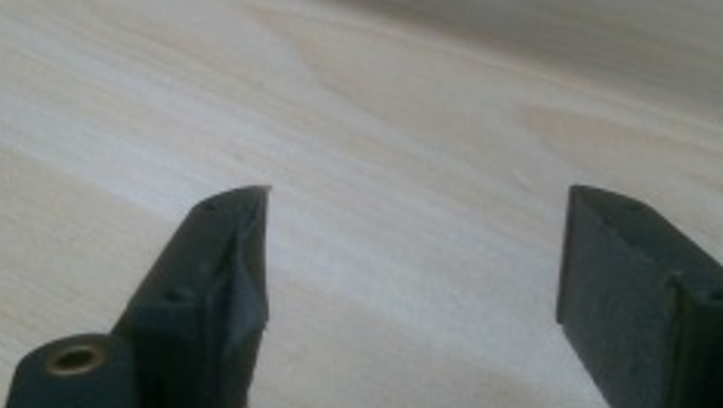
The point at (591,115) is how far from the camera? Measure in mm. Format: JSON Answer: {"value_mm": 174}
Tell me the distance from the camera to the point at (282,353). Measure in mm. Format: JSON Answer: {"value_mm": 155}
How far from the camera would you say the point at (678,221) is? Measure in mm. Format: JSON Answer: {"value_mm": 160}
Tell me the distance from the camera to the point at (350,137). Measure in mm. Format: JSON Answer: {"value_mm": 178}
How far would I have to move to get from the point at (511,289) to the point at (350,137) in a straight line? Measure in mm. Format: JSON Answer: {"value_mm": 57}
